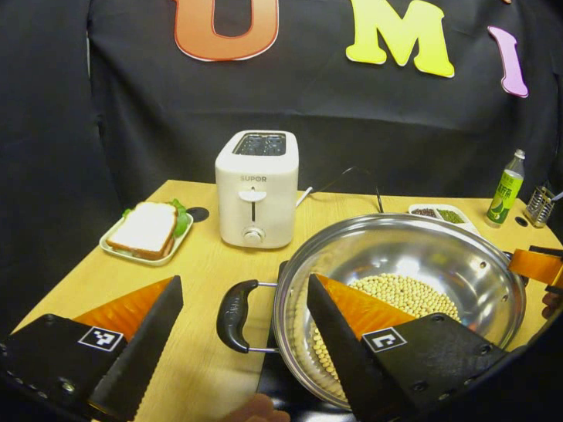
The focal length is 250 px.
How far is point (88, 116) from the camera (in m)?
0.567
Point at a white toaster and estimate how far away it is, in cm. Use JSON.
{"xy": [259, 155], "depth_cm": 35.4}
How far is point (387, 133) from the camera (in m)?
0.575
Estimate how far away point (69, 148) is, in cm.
53.1
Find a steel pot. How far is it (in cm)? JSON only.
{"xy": [413, 245], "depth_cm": 24.6}
